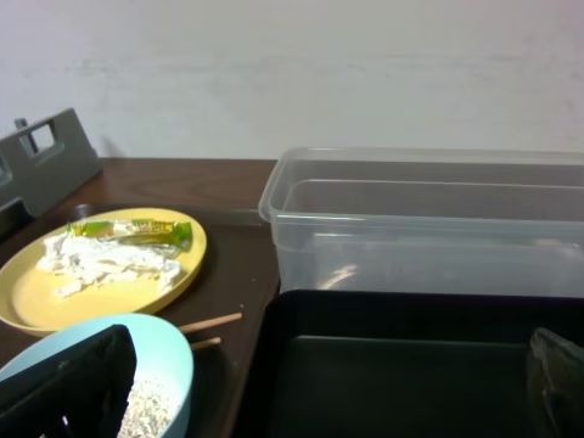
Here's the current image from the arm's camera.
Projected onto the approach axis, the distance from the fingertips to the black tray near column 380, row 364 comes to 0.146 m.
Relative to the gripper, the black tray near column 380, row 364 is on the right.
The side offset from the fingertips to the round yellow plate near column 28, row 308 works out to 0.258 m to the left.
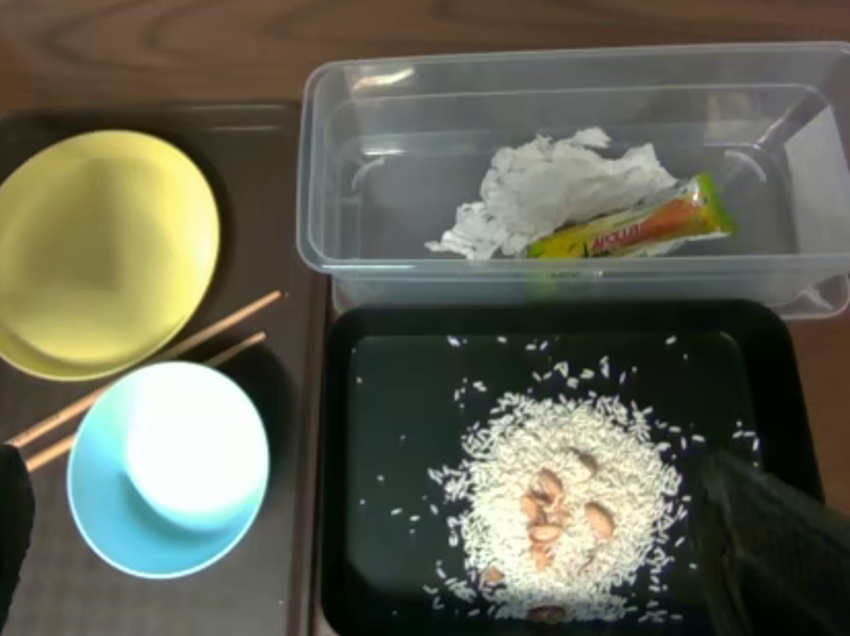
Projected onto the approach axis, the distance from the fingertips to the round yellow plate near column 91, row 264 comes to 0.366 m.
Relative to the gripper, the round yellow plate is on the left.
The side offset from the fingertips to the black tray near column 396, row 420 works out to 0.026 m to the right.
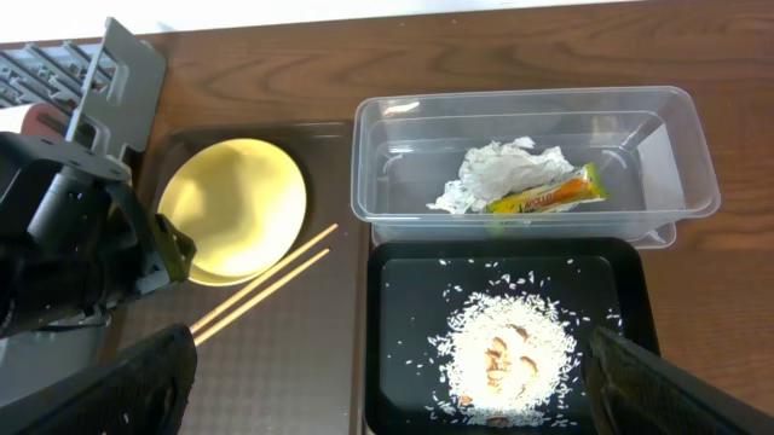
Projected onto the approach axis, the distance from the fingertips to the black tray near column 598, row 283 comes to 0.273 m.
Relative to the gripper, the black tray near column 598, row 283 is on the right.
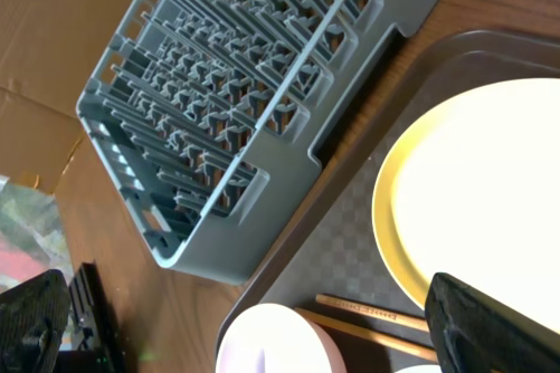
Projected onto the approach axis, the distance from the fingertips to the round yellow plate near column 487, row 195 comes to 0.165 m.
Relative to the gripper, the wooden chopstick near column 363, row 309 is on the right.
